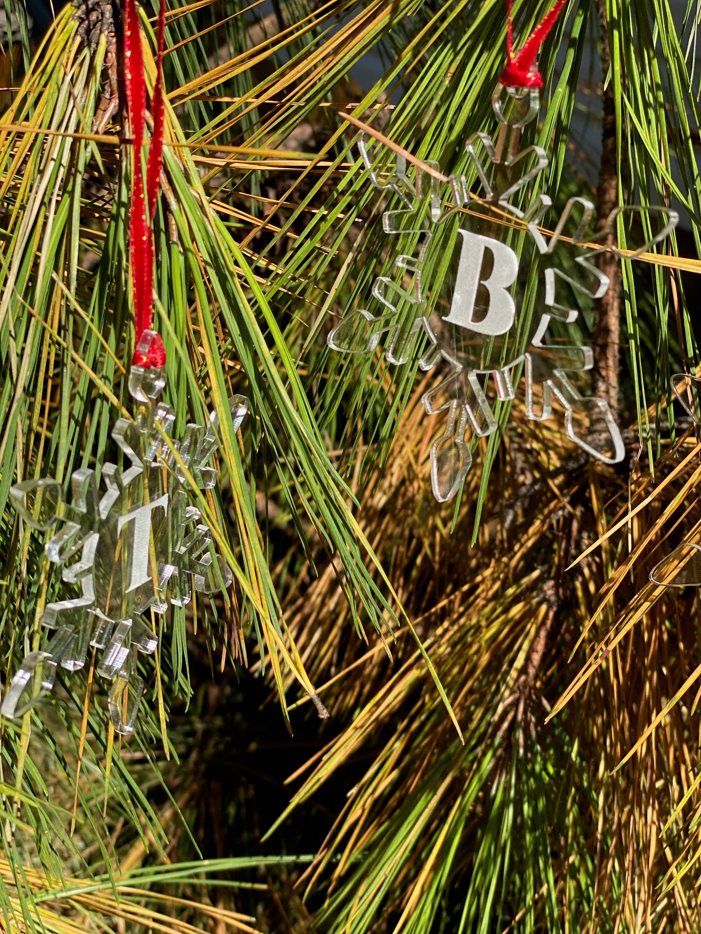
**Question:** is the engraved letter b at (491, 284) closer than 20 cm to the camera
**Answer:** Nope.

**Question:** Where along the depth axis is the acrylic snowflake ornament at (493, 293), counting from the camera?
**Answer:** Maybe 28 cm.

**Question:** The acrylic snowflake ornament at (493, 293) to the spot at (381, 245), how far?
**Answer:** Best guess: 5 cm.

